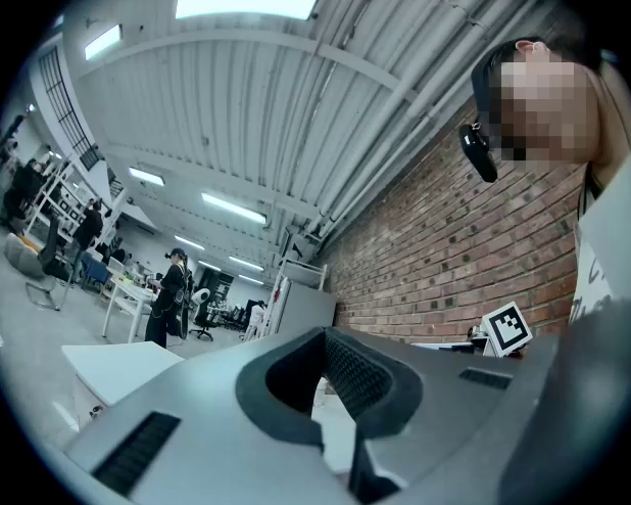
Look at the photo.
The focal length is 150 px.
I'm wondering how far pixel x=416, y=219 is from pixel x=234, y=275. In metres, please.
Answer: 5.81
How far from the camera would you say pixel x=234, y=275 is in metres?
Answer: 5.29
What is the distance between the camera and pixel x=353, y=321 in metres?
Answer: 1.23
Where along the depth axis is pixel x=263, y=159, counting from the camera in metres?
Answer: 1.92
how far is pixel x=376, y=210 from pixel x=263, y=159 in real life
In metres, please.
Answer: 1.66
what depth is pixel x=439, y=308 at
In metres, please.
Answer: 0.59
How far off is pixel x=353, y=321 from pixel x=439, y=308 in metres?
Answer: 0.76
